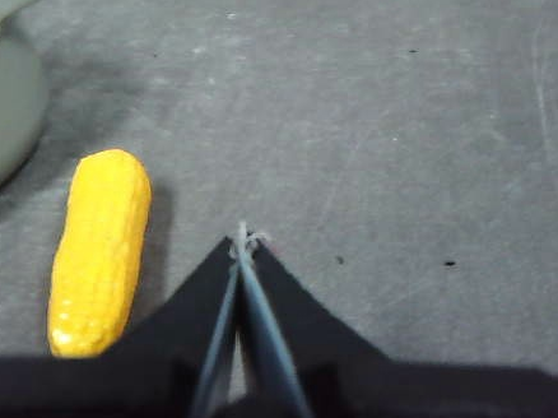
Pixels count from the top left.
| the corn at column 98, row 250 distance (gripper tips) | 6.2in. |
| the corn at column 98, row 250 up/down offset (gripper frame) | Down 2.8in. |
